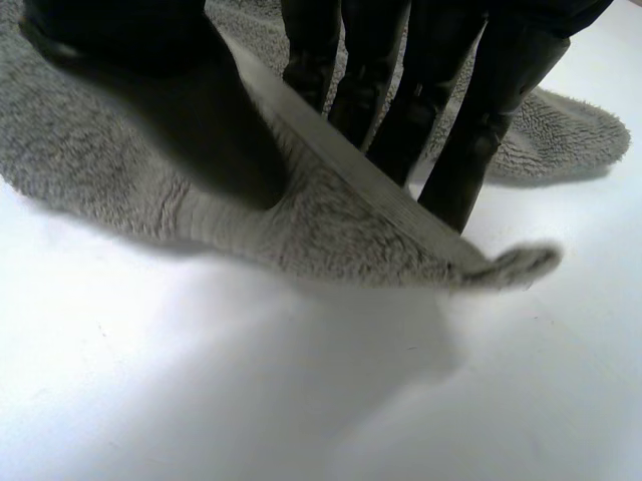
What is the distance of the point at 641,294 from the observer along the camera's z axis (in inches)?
12.94

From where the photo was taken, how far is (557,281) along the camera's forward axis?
33.3cm

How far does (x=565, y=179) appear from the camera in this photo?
1.243 feet

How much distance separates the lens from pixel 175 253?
31.0 centimetres
